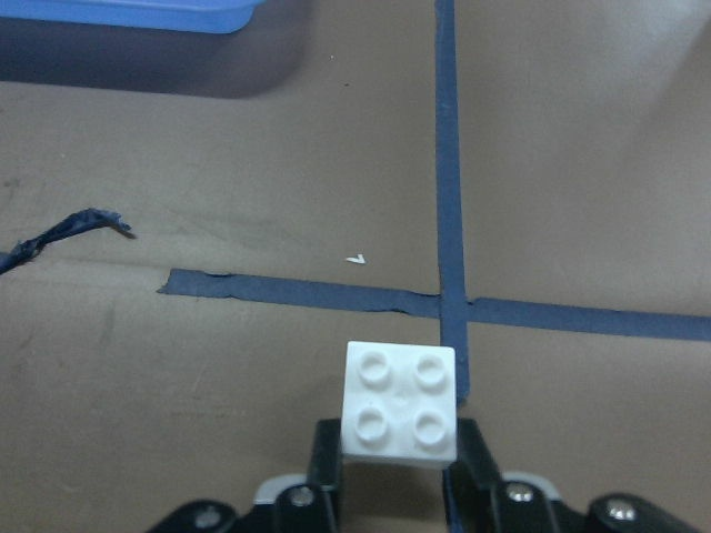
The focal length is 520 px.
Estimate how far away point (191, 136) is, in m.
0.216
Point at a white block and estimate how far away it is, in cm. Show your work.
Location: (398, 421)
Opposite edges: (397, 463), (404, 345)
Size in the image = sqrt((404 - 397)**2 + (463 - 345)**2) = 118 px
Actual size ~ 3.2 cm
Distance from the camera = focal length * actual size / size in the image = 520 * 3.2 / 118 = 14.1 cm
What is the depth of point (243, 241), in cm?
19.5
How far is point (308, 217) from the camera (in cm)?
20.2
